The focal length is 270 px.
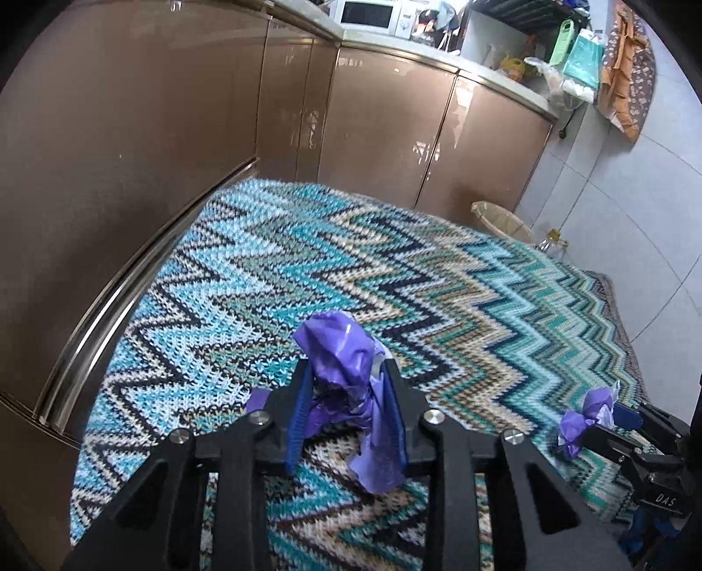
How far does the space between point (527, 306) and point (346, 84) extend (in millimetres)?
1006

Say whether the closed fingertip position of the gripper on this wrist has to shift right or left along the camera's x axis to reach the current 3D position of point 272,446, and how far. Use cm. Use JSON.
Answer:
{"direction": "left", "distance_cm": 2.2}

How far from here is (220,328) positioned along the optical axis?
0.527 feet

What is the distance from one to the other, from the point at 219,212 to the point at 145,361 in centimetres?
16.6

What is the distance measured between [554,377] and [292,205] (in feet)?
0.990

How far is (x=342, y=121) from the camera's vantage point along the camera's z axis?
0.909 metres

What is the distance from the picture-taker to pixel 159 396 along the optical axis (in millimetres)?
121

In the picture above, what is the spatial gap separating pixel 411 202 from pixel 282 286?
1068 millimetres

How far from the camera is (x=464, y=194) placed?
40.82 inches

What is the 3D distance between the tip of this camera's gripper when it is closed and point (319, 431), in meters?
0.041

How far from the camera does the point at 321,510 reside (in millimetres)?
102

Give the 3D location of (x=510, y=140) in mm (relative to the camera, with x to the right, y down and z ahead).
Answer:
(661, -627, 810)

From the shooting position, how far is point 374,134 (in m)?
0.931

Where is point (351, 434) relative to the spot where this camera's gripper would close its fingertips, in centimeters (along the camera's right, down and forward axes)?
(0.2, 4.0, 0.2)

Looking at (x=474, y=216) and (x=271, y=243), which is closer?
(x=271, y=243)

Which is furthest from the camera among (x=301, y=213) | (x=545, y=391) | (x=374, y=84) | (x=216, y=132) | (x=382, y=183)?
(x=382, y=183)

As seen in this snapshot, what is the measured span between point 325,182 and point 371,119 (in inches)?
13.96

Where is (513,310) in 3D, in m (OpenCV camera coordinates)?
(0.160, 0.015, 0.223)

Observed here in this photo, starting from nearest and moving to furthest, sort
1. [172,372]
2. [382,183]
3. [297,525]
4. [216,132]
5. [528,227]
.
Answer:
[297,525]
[172,372]
[216,132]
[528,227]
[382,183]

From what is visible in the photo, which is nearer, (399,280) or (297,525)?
(297,525)

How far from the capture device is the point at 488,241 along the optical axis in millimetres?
292

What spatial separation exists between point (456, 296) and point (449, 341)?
0.167 ft

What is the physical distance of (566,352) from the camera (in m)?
0.201

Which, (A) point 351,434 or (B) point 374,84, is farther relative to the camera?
(B) point 374,84

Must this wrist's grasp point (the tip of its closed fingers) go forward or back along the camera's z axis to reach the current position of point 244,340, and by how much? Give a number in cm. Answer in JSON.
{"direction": "forward", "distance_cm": 2.8}

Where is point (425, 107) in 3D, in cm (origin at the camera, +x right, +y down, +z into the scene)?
(29.9, -71.3, 81.1)

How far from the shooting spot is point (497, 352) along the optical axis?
0.188 m
